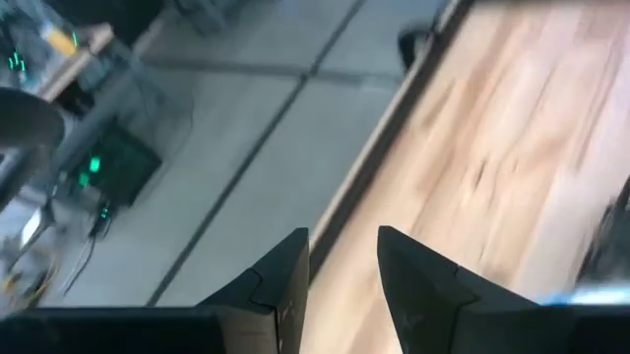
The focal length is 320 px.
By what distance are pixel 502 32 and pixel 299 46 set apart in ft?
7.54

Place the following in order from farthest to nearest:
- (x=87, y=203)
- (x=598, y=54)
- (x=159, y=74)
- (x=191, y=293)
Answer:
1. (x=159, y=74)
2. (x=87, y=203)
3. (x=191, y=293)
4. (x=598, y=54)

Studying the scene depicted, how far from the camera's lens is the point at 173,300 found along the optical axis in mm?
1845

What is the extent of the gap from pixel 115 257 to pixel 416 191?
2.54 m

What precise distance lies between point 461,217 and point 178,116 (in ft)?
10.10

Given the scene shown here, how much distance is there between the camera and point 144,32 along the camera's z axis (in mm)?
3685

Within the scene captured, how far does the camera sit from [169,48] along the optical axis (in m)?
3.87

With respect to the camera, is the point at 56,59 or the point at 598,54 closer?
the point at 598,54

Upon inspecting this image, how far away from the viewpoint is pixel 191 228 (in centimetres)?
209.8

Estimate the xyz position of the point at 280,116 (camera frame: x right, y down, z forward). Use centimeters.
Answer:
(-26.2, -45.2, 226.6)

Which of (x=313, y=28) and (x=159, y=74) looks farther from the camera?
(x=159, y=74)

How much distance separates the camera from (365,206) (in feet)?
1.64

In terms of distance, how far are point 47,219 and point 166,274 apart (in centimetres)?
181.9

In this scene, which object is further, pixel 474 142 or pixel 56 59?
pixel 56 59

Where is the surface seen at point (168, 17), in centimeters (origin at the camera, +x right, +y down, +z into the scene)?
(-184.3, -202.8, 392.7)

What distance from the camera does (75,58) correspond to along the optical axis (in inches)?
92.32

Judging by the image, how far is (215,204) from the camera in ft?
6.92

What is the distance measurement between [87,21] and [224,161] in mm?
2506

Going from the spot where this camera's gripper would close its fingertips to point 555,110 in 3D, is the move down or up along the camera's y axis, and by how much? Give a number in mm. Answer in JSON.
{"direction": "up", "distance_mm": 115}

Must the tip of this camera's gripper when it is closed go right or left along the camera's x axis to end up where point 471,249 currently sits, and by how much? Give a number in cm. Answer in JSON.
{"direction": "right", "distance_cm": 18.3}

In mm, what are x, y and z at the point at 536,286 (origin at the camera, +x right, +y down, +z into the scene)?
(241, 117, 345)

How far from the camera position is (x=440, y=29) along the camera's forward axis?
1.897ft

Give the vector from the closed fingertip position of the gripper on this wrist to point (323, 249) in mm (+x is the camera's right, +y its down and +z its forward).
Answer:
(0, 86, 373)

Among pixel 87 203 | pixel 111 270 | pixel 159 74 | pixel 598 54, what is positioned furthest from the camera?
pixel 159 74

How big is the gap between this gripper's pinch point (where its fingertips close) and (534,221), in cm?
37.0

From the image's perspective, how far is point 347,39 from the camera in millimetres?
2356

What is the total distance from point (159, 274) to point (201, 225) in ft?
1.30
